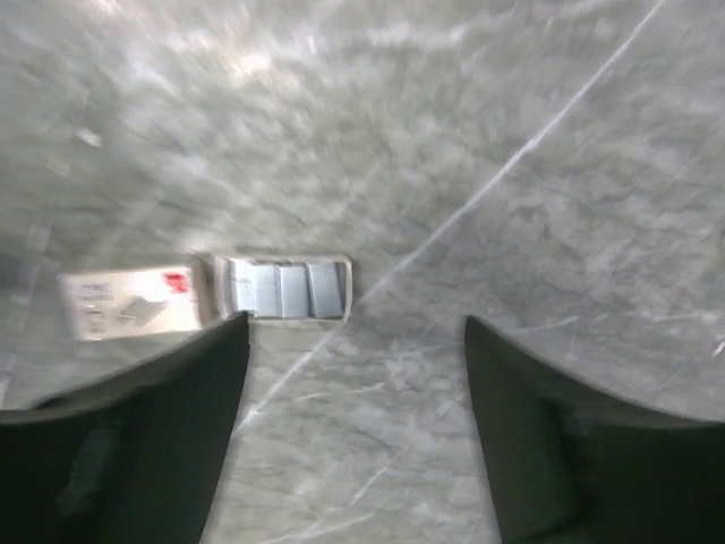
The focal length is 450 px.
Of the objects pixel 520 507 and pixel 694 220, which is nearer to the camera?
pixel 520 507

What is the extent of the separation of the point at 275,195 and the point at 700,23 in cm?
20.5

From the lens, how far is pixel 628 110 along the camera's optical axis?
0.204 m

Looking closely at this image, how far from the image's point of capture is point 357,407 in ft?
0.766

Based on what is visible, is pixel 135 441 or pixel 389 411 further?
pixel 389 411

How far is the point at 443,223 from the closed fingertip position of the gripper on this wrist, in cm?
8.5

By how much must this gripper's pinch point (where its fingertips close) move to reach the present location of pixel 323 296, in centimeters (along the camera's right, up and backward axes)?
(-1.7, 0.6, -5.8)

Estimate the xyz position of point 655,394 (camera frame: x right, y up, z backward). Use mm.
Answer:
(156, -68, -242)

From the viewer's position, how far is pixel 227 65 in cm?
19.0

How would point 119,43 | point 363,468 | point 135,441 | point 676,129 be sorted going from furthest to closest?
point 363,468 > point 676,129 > point 119,43 > point 135,441

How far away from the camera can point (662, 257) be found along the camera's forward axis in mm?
223

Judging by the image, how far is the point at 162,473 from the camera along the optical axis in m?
0.088

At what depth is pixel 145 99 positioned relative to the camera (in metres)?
0.191

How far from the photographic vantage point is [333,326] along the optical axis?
0.222 m

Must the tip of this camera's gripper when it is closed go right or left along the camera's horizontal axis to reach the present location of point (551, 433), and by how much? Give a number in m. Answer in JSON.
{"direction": "right", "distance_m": 0.036}

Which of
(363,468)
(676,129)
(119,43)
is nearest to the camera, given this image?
(119,43)

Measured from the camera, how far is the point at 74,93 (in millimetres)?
189

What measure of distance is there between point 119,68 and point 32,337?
0.440ft

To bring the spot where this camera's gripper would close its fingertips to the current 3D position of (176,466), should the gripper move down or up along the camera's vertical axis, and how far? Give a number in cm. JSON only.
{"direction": "down", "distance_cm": 2.3}

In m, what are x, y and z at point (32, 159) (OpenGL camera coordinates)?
(-0.149, 0.049, -0.195)

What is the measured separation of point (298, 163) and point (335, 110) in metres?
0.029

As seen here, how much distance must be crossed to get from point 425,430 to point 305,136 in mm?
162

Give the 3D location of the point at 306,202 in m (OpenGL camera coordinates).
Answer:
(-0.030, 0.031, -0.206)

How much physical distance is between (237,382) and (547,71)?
18.3 cm

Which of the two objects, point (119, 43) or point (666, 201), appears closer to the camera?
point (119, 43)

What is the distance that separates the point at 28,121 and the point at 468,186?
196 mm

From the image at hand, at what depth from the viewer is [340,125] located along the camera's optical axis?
0.199 metres
